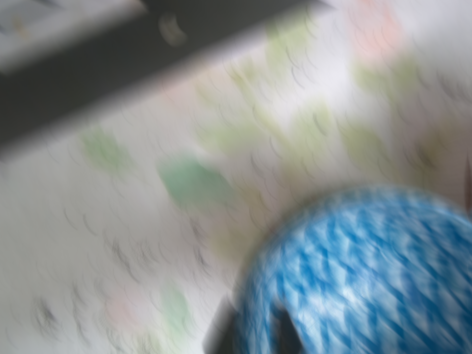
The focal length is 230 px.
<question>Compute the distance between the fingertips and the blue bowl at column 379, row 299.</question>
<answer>8.2 cm.</answer>
